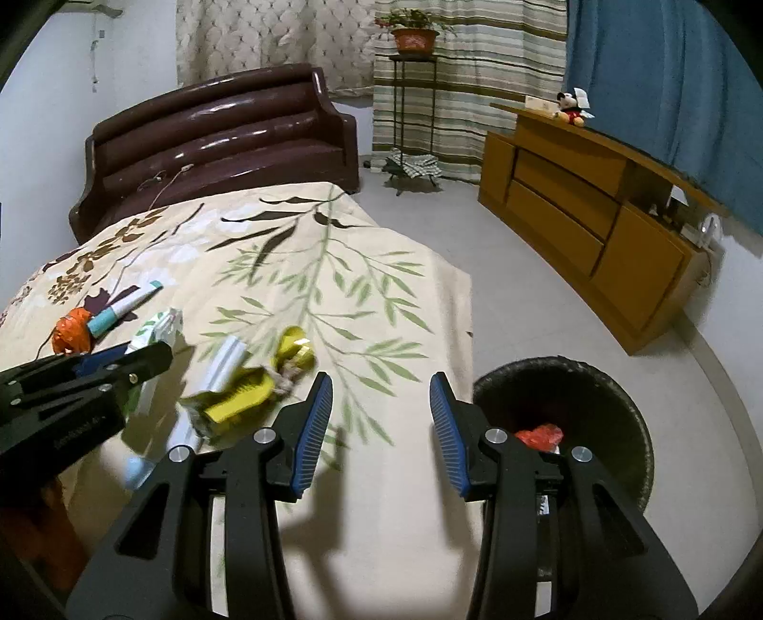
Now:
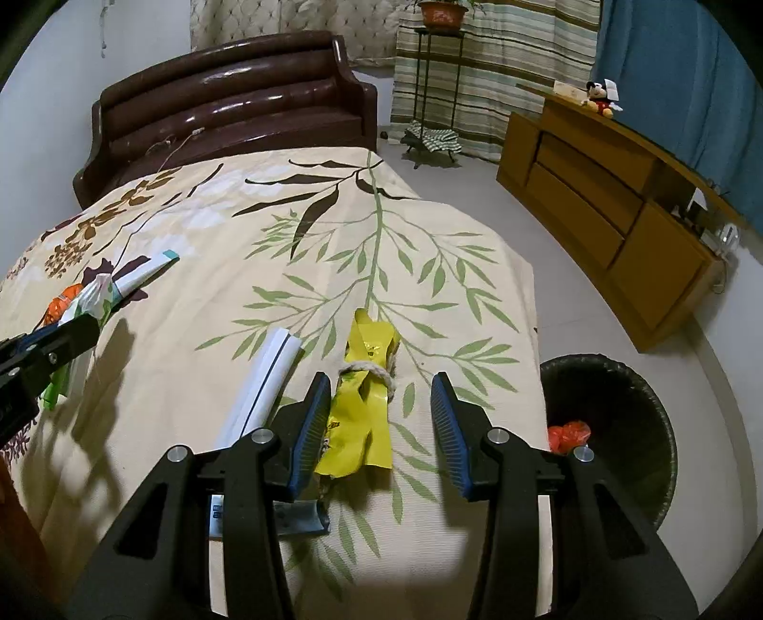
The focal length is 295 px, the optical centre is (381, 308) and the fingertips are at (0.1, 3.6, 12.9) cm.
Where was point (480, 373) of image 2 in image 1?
[386, 366]
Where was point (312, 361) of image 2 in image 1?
[255, 362]
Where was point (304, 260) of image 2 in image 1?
[259, 284]
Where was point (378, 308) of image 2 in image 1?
[310, 319]
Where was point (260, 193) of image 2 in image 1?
[231, 230]
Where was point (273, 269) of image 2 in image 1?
[234, 293]
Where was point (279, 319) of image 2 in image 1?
[235, 331]
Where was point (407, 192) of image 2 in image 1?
[361, 221]
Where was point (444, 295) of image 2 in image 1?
[366, 305]
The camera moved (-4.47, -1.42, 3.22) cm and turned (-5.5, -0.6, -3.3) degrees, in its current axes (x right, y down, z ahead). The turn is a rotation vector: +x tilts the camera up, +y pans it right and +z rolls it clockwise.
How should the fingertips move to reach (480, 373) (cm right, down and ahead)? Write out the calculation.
In image 1: (386, 366)
Lens distortion: small
Without the rotation = (386, 366) rotated by (5.5, 0.6, 3.3) degrees = (387, 337)
Disparity in x = 387 - 480 = -93 px
Pixels from centre = 387 - 381 = 6 px
Depth = (focal length · move right - pixels from centre · move ahead) / disparity = (295 · (-4.47) - 6 · 3.22) / (-93) = (-1318.65 - 19.32) / (-93) = -1337.97 / (-93) = 14.4 cm
Right of the camera ≈ 5.1 cm
Down from the camera ≈ 3.4 cm
Offset = (right, down, depth) - fingertips = (5.1, 3.4, 14.4) - (0.1, 3.6, 12.9) = (5.0, -0.2, 1.5) cm
Between the fingers? no
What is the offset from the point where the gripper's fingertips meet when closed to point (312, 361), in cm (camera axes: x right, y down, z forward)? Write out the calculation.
In image 1: (255, 362)
Lens distortion: too large to triangulate
Depth ≈ 14.2 cm
Right of the camera ≈ -3.5 cm
Down from the camera ≈ 2.7 cm
Offset = (right, down, depth) - fingertips = (-3.5, 2.7, 14.2) - (0.1, 3.6, 12.9) = (-3.6, -0.9, 1.3) cm
Between the fingers? maybe
